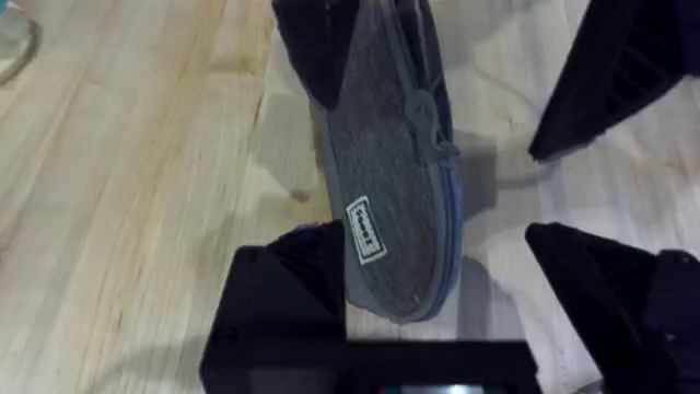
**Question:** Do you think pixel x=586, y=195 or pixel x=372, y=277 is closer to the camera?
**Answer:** Pixel x=372, y=277.

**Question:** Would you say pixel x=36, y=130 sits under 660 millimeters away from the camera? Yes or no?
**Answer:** Yes.

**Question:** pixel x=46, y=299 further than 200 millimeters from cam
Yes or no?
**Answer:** Yes.

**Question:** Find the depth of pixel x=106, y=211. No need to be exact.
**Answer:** 270 millimeters.

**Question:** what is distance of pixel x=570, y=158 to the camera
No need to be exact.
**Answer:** 331 millimeters.

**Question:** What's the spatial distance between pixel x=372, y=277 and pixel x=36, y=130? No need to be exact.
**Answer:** 263 millimeters.

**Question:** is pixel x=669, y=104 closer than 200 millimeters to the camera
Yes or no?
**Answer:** No.

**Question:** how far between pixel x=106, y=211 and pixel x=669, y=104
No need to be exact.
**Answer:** 482 millimeters.

